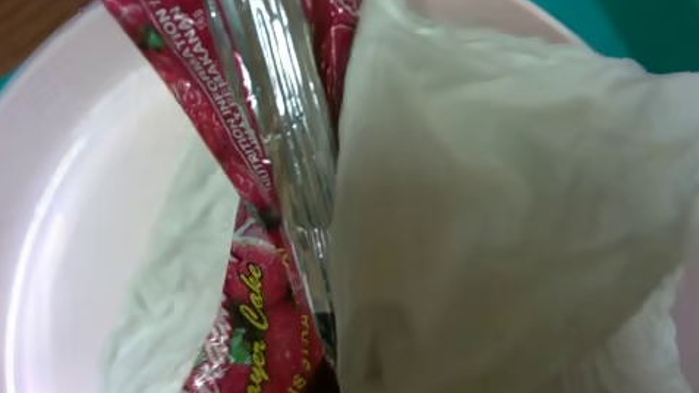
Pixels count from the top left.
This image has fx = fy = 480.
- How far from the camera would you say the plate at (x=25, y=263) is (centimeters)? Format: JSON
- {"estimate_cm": 13.0}
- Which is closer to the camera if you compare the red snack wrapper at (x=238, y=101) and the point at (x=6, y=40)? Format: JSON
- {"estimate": "red snack wrapper at (x=238, y=101)"}
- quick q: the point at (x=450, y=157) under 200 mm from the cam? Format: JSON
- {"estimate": true}
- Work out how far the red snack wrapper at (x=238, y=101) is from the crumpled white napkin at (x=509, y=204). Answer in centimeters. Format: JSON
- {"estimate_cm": 6.0}
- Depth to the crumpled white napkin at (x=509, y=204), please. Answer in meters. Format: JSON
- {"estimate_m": 0.100}
